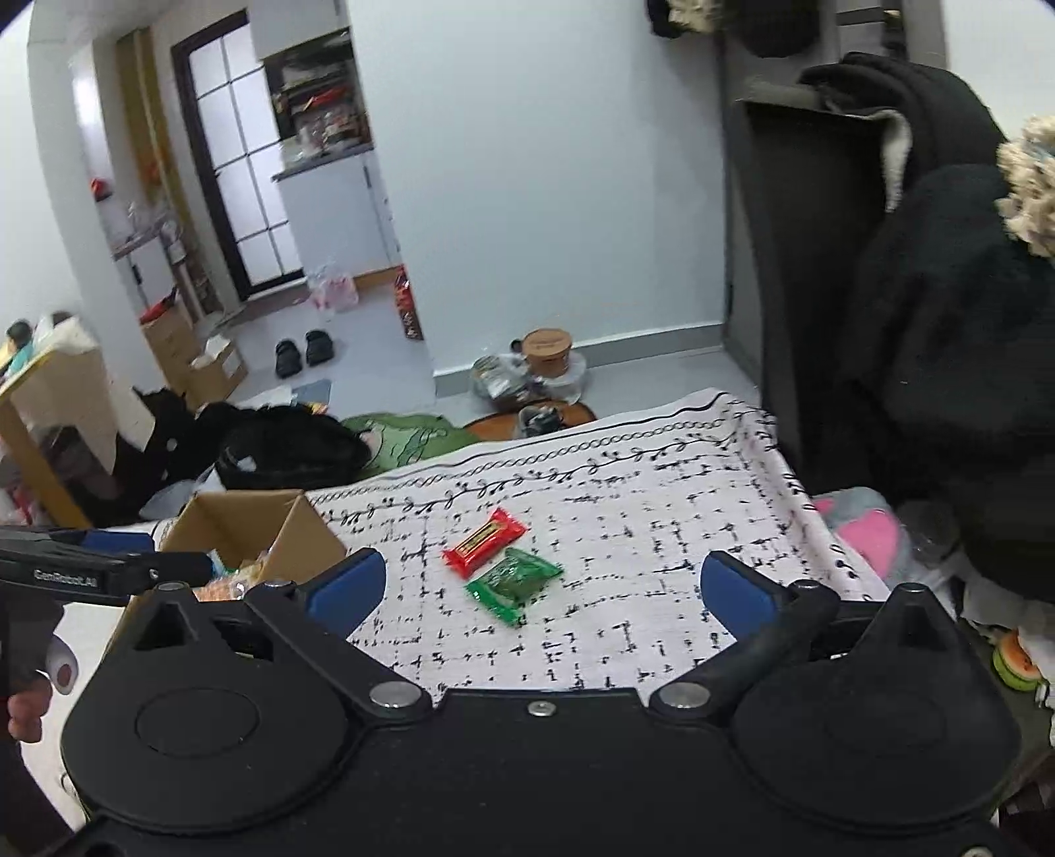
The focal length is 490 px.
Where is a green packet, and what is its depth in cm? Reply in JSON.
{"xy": [507, 587], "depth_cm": 35.1}
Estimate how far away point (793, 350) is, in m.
0.326
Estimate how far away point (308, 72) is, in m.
2.017
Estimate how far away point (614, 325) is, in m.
1.468
